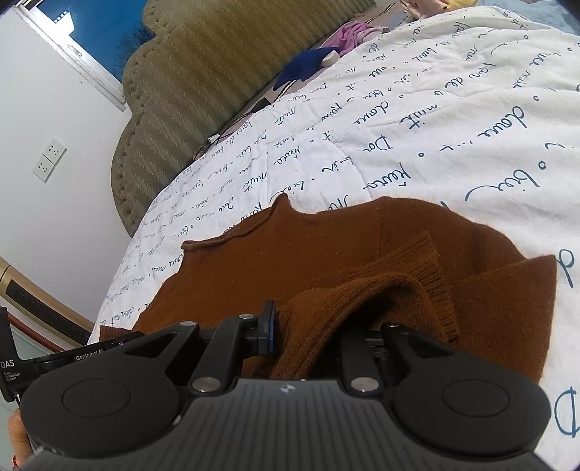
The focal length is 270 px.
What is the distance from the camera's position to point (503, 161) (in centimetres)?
13.4

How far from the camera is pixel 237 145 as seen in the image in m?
0.503

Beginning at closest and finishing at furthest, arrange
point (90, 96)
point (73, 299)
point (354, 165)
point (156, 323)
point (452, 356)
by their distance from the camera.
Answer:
point (452, 356), point (354, 165), point (156, 323), point (90, 96), point (73, 299)

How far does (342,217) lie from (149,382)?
0.604 feet

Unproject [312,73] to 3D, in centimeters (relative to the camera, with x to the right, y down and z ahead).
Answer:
(8.7, -58.3, 79.7)

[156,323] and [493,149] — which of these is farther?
[156,323]

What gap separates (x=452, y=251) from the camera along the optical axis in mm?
128

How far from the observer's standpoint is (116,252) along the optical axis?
40.05 inches

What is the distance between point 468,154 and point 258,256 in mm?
203

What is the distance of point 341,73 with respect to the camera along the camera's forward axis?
1.366 ft

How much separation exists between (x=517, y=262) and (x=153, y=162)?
116.0 cm

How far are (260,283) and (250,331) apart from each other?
0.431 ft

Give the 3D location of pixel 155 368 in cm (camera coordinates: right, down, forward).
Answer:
(-3.4, 3.3, 5.8)

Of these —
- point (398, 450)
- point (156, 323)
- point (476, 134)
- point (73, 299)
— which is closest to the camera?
point (398, 450)

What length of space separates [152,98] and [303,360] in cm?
118.1

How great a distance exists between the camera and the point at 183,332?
82 mm

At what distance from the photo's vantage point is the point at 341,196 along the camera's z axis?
0.770 feet

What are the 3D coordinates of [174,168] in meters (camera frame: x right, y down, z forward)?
(-0.472, -0.312, 1.039)

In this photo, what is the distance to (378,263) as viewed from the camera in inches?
6.24

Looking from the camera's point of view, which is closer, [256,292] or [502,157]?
[502,157]

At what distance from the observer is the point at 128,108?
905 mm

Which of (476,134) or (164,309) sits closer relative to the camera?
(476,134)

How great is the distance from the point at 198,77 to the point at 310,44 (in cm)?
67.2
